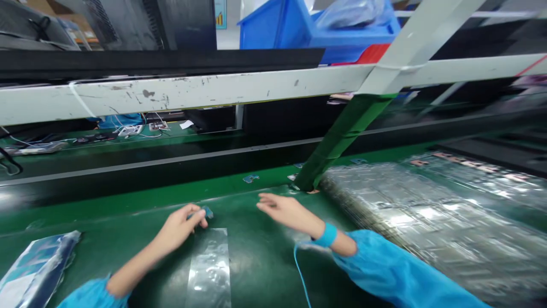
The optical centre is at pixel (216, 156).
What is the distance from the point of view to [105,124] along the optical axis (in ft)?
4.772

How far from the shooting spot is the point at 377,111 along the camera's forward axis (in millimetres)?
262

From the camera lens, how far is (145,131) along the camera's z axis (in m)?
1.025

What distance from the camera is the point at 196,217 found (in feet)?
1.053

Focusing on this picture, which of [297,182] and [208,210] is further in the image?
[297,182]

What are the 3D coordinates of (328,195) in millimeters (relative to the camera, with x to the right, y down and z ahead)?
(394, 181, 480)

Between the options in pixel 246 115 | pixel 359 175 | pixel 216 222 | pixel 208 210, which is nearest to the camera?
pixel 208 210

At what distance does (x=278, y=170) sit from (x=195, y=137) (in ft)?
2.075

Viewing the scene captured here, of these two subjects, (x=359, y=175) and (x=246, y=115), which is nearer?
(x=359, y=175)

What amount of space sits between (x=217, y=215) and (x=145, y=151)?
1.229 m

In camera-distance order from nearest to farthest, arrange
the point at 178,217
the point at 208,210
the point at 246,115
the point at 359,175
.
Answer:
the point at 178,217, the point at 208,210, the point at 359,175, the point at 246,115

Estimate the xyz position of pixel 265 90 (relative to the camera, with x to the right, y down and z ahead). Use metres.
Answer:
(0.080, -0.143, 0.222)

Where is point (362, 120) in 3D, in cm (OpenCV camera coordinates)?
(29.4, -9.5, 27.4)

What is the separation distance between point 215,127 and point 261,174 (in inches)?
21.75

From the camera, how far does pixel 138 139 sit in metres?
0.933

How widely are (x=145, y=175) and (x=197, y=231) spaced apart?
2.375ft

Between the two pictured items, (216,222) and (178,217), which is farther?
(216,222)

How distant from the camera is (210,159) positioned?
1046 millimetres

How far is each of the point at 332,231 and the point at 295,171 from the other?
1.212ft

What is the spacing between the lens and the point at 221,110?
914mm

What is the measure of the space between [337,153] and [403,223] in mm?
270

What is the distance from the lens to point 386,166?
52.1cm

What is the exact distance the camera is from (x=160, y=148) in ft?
4.198
